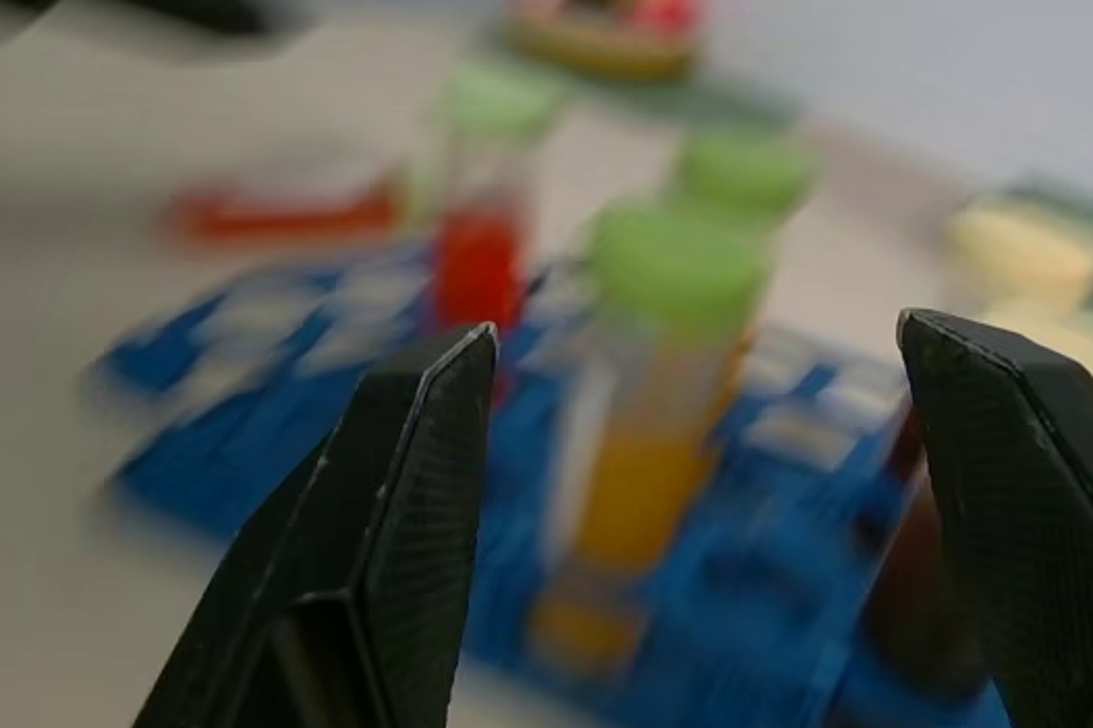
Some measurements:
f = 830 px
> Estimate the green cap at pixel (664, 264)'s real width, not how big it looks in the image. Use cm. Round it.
Looks like 3 centimetres.
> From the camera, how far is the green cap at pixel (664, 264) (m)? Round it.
Roughly 0.15 metres from the viewpoint.
